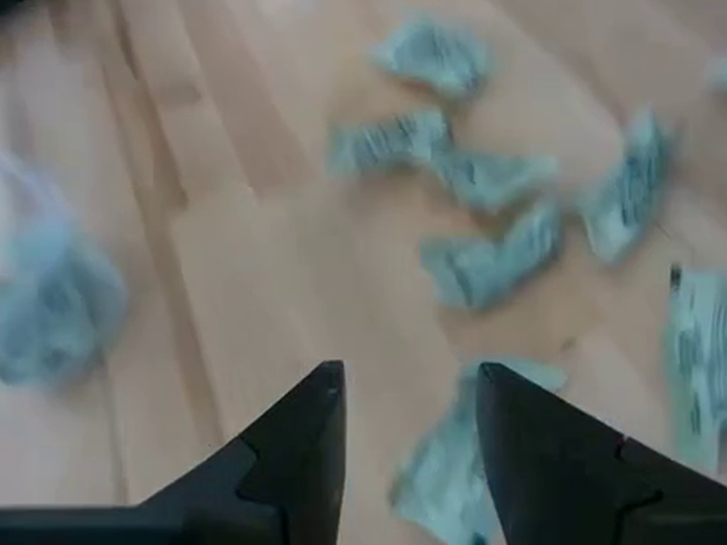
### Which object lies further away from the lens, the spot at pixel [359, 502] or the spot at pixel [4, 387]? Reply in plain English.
Between the spot at pixel [4, 387] and the spot at pixel [359, 502], the one that lies farther from the camera is the spot at pixel [4, 387].

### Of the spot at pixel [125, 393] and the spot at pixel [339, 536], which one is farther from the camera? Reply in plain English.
Given the spot at pixel [339, 536] and the spot at pixel [125, 393], the farther one from the lens is the spot at pixel [125, 393].

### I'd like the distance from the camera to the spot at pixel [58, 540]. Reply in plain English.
The spot at pixel [58, 540] sits 3.5 cm from the camera.

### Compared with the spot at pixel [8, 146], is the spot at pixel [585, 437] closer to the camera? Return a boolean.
True

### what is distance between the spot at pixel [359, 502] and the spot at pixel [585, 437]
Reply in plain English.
The actual distance between the spot at pixel [359, 502] and the spot at pixel [585, 437] is close to 11.9 cm.

